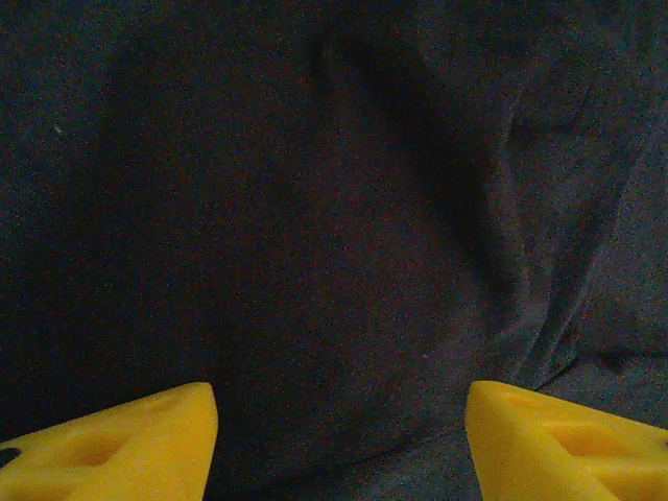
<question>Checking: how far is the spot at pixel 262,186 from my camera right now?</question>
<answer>10.0 centimetres</answer>
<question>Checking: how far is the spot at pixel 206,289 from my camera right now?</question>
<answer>9.5 centimetres</answer>
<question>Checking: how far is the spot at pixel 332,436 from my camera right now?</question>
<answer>11.8 centimetres</answer>
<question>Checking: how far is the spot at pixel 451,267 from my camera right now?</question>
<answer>13.4 centimetres</answer>
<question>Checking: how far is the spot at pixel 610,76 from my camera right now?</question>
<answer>16.4 centimetres</answer>
